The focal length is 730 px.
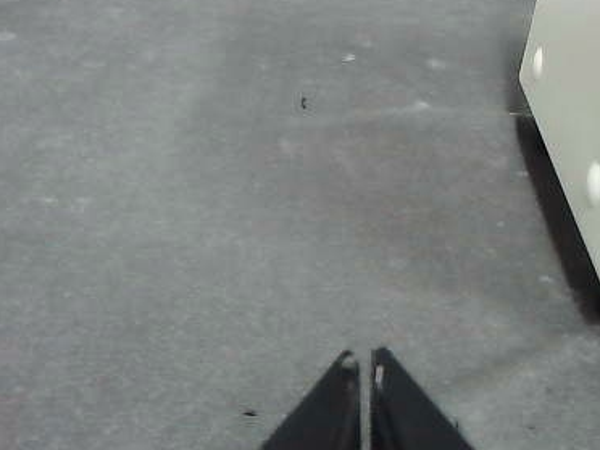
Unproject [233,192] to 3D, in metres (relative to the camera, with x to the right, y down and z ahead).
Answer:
(-0.034, -0.017, 0.381)

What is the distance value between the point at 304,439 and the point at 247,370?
0.195 meters

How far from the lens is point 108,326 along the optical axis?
0.981ft

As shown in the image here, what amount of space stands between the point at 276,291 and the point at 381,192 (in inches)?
3.80

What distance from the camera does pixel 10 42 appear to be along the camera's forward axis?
0.527m

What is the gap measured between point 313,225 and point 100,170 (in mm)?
119

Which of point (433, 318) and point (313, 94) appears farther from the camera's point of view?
point (313, 94)

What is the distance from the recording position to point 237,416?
0.264m

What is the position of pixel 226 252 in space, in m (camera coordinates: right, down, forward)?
(-0.033, 0.012, 0.340)

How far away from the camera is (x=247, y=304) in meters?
0.312

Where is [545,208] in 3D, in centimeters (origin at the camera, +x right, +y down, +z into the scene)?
(13.0, -0.8, 37.9)

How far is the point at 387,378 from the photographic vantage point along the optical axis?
10.8 cm

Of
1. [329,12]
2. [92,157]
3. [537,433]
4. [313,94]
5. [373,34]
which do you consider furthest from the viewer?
[329,12]

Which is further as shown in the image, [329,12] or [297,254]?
[329,12]

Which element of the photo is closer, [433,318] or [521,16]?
[433,318]

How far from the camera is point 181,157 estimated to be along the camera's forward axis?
0.408 metres

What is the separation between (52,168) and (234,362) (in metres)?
0.171

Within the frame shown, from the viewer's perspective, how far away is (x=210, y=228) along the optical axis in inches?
13.97

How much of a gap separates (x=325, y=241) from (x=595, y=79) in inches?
5.59

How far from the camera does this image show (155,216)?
361 mm

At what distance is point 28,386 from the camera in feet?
0.899

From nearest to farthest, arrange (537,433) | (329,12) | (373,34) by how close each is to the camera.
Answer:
(537,433), (373,34), (329,12)

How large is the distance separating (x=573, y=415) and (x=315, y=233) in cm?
14.5
